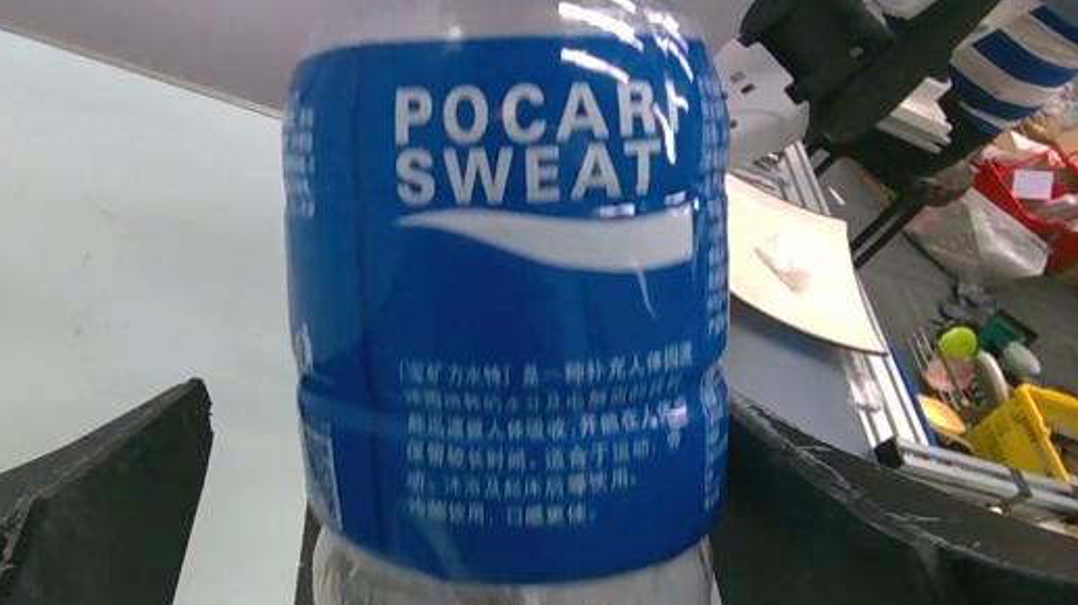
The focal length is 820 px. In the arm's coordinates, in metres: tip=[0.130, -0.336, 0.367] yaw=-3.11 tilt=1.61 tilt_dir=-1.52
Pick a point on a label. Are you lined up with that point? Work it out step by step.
Label: pixel (509, 238)
Spot straight below the gripper: (443, 403)
Error right in the picture ≈ -0.014 m (measured in the arm's xy plane; from this camera angle, the point appears right of the landing spot)
Error up in the picture ≈ -0.018 m (measured in the arm's xy plane; from this camera angle, the point appears above the landing spot)
Picture right, in the arm's axes = (cos(yaw), sin(yaw)) = (cos(-3.11), sin(-3.11)) = (-1.000, -0.032)
Picture up, in the arm's axes = (-sin(yaw), cos(yaw)) = (0.032, -1.000)
Move = error right × picture right + error up × picture up = -0.014 × (-1.000, -0.032) + (-0.018) × (0.032, -1.000) = (0.013, 0.018) m
Target = tip + move = (0.130, -0.336) + (0.013, 0.018) = (0.143, -0.318) m
Length of the move = √(0.013² + 0.018²) = 0.022 m
Lined up (within 0.02 m)? 0.022 ≥ 0.02, so no
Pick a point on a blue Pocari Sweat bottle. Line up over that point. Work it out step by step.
Blue Pocari Sweat bottle: pixel (509, 124)
Spot straight below the gripper: (443, 403)
Error right in the picture ≈ -0.018 m (measured in the arm's xy plane; from this camera angle, the point appears right of the landing spot)
Error up in the picture ≈ -0.009 m (measured in the arm's xy plane; from this camera angle, the point appears above the landing spot)
Picture right, in the arm's axes = (cos(yaw), sin(yaw)) = (cos(-3.11), sin(-3.11)) = (-1.000, -0.032)
Picture up, in the arm's axes = (-sin(yaw), cos(yaw)) = (0.032, -1.000)
Move = error right × picture right + error up × picture up = -0.018 × (-1.000, -0.032) + (-0.009) × (0.032, -1.000) = (0.018, 0.010) m
Target = tip + move = (0.130, -0.336) + (0.018, 0.010) = (0.148, -0.326) m
Length of the move = √(0.018² + 0.010²) = 0.021 m
Lined up before the move (within 0.02 m)? 0.021 ≥ 0.02, so no
